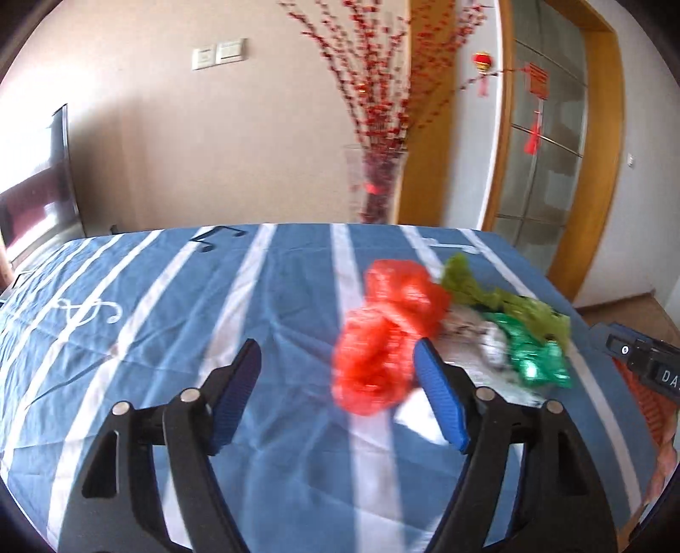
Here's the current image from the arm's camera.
Q: Could you check which is nearer to the camera, point 343,275 or point 299,165?
A: Point 343,275.
Q: Point 371,441 or point 176,279: which one is nearer the camera?
A: Point 371,441.
Q: Give me the range from the camera to point 358,231.
A: 0.455 m.
Q: Please estimate how far point 328,392 lies from point 358,231.
A: 0.317 m.
Q: whether point 328,392 is farther from the viewer than point 296,304
A: No.
Q: How far is point 343,275 to point 176,279?
A: 0.234 m.
